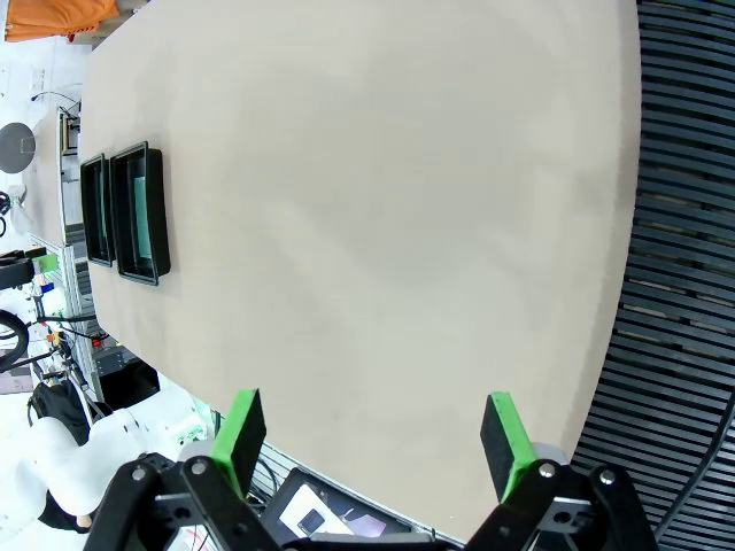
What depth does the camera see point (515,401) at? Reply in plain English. Around 273 mm.
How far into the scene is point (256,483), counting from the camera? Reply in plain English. It's roughly 789 mm from the lens.
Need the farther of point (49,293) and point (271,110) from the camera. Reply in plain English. Point (49,293) is the farther one.
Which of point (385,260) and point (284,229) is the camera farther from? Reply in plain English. That's point (284,229).
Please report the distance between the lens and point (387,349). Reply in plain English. 329 mm.
